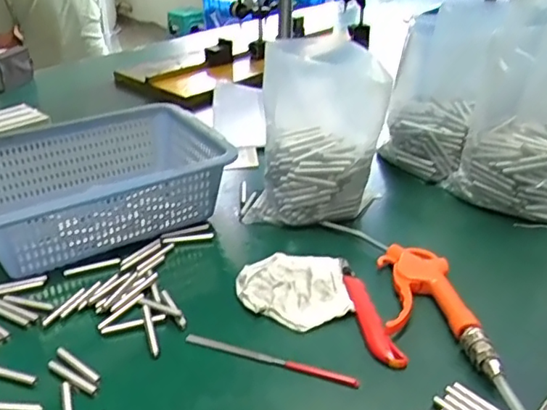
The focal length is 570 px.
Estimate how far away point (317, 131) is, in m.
0.619
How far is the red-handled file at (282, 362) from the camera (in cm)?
49.5
